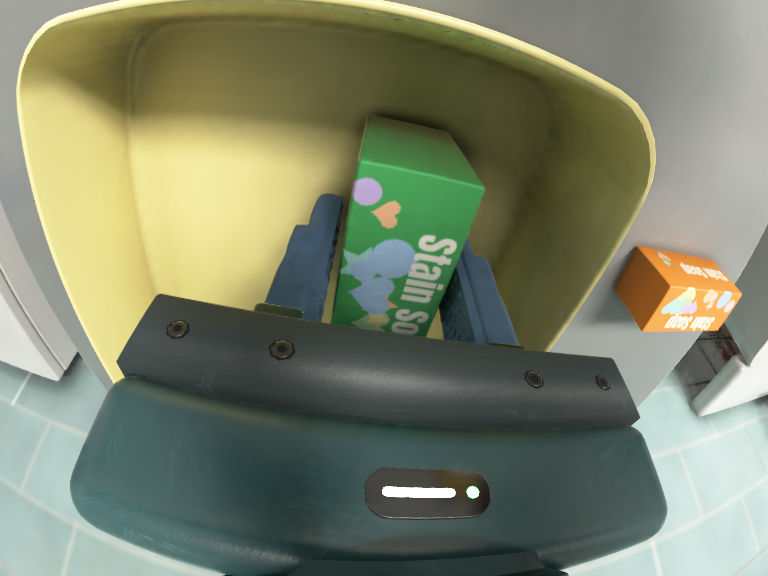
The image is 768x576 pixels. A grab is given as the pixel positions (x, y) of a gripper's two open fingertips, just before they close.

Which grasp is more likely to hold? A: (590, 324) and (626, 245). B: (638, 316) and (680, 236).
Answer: B

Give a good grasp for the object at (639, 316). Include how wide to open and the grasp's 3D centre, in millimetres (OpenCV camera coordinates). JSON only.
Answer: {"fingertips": [[627, 320], [667, 229]], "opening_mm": 72, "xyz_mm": [164, -6, 174]}

